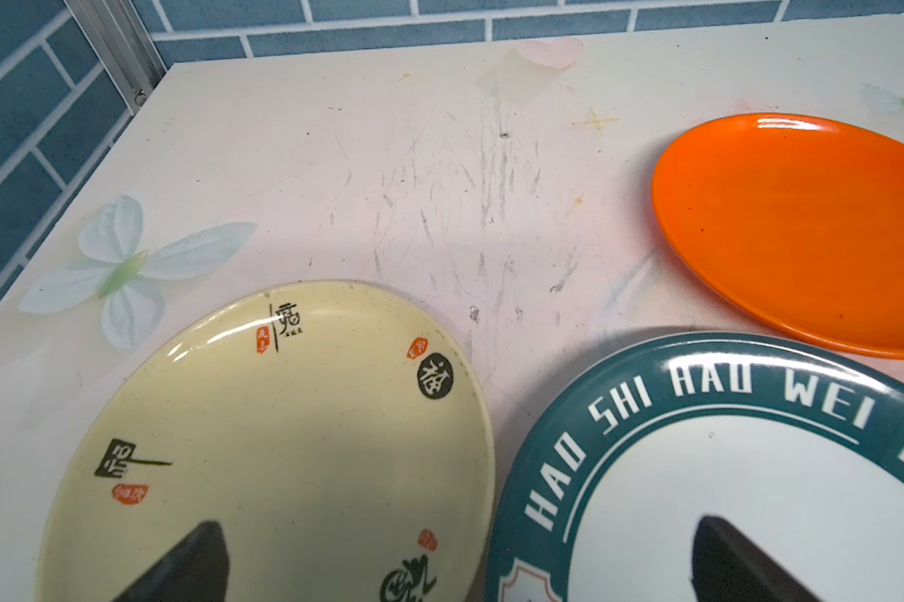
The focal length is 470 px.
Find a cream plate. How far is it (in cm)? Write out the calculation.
Pixel: (299, 425)
Edges: (70, 466), (493, 464)
Size in pixels = √((493 − 70)² + (466 − 464)²) = 423 px
True size ≈ 16.1 cm
Distance = focal length × true size ÷ size in pixels = 470 × 16.1 ÷ 423 = 17.9 cm
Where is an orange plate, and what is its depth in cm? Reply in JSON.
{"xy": [819, 222], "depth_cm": 24.2}
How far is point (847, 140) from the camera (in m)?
0.268
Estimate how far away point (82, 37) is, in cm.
37.6
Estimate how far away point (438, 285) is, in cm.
23.3
